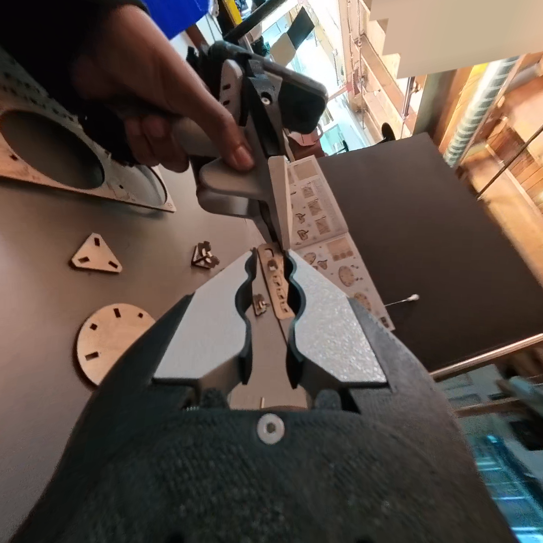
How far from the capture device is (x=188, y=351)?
0.071 metres

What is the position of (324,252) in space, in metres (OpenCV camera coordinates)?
(0.094, -0.033, 0.401)

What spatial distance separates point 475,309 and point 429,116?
4.130 m

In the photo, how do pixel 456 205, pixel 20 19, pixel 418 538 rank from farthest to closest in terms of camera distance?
pixel 456 205 > pixel 20 19 > pixel 418 538

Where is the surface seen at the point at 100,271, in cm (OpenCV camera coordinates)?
(-11.1, 0.0, 14.8)

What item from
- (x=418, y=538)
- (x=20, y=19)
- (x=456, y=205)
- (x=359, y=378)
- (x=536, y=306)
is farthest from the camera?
(x=456, y=205)

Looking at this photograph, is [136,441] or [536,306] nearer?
[136,441]

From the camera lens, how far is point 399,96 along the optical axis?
485.9 cm

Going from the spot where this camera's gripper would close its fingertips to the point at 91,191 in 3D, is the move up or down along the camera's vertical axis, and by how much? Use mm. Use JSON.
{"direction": "up", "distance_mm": 40}

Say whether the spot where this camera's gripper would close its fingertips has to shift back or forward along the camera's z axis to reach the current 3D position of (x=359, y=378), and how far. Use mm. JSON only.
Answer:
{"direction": "back", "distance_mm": 89}

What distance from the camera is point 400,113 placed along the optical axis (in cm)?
481.2

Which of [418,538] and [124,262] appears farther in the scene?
[124,262]

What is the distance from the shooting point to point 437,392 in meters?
0.061

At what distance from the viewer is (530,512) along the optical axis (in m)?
4.066

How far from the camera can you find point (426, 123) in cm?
337.2

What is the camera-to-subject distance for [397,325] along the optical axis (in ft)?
1.246

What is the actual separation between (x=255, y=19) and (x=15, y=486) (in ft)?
6.020

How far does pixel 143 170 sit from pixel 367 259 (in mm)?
364

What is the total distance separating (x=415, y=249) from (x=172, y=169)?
41.9cm

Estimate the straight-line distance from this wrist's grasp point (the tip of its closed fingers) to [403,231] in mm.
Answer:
379

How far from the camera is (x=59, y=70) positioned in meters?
0.132

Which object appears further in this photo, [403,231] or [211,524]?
[403,231]

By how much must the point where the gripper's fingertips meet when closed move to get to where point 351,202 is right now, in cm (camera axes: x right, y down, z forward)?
(15.8, -12.3, 30.0)

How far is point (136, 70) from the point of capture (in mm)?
131

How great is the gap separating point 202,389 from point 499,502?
24.591 feet

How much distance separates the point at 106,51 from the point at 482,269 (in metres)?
0.553

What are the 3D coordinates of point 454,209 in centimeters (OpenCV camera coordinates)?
(35.6, -12.1, 44.3)
